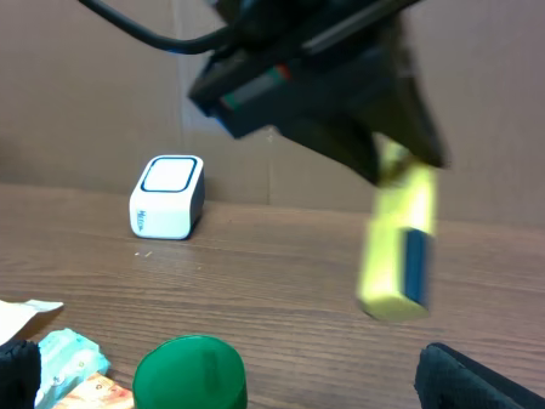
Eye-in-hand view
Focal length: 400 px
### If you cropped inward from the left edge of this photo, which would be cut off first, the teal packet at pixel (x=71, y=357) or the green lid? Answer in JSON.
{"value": "the teal packet"}

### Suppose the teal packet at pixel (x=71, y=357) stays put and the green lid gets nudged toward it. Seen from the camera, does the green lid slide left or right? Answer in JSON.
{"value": "left"}

